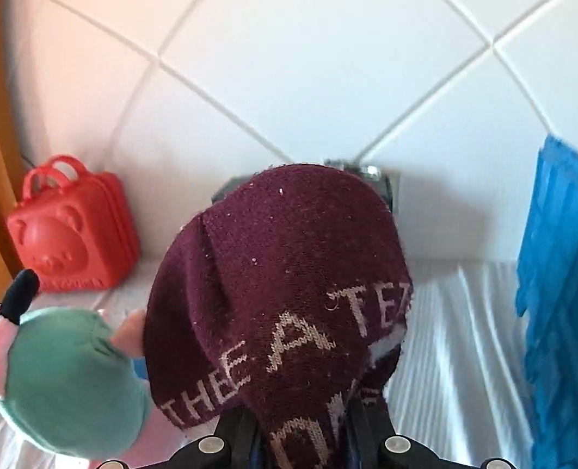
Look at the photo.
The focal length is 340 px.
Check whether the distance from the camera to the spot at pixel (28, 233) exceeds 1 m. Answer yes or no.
no
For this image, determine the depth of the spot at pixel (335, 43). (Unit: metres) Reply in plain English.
The camera is separated from the spot at pixel (335, 43) by 0.500 m.
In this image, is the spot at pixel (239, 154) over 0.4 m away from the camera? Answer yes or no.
yes
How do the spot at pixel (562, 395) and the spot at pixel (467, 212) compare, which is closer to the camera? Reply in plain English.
Comparing how far the spot at pixel (562, 395) and the spot at pixel (467, 212) are from the camera, the nearer is the spot at pixel (562, 395).
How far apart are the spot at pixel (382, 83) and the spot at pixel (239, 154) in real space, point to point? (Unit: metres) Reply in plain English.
As the crow flies, the spot at pixel (382, 83) to the spot at pixel (239, 154) is 0.289 m.
